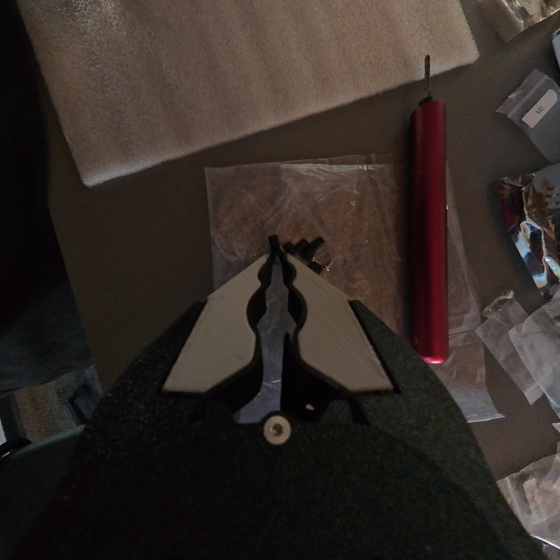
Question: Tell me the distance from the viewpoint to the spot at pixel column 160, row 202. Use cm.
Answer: 15 centimetres

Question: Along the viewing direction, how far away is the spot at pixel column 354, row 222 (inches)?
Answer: 6 inches

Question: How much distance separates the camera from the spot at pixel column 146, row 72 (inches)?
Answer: 6 inches

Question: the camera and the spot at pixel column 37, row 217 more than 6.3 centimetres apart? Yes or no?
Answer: Yes

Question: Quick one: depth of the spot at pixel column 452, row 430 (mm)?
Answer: 55 millimetres

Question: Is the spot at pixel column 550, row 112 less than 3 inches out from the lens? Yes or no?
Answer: No

